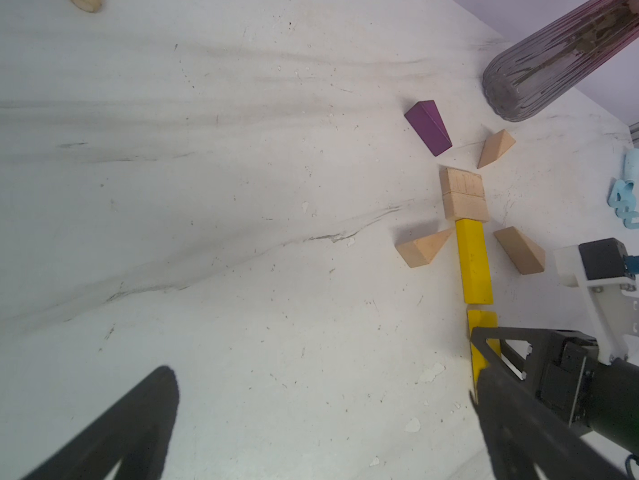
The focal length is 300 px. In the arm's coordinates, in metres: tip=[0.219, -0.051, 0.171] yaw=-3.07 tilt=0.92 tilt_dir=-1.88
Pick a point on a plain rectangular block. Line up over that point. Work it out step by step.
Plain rectangular block: pixel (465, 207)
Spot straight below the gripper: (241, 356)
Error right in the picture: about 0.239 m
Error up in the picture: about 0.142 m
Picture right, in the arm's axes = (cos(yaw), sin(yaw)) = (cos(-3.07), sin(-3.07)) = (-0.997, -0.072)
Picture up, in the arm's axes = (-sin(yaw), cos(yaw)) = (0.072, -0.997)
Move = error right * picture right + error up * picture up = 0.239 * (-0.997, -0.072) + 0.142 * (0.072, -0.997) = (-0.228, -0.159) m
Goal = tip + move = (0.219, -0.051) + (-0.228, -0.159) = (-0.009, -0.210) m
Length of the move = sqrt((-0.228)^2 + (-0.159)^2) = 0.278 m
Lined up already (within 0.02 m)? 0.278 >= 0.02, so no
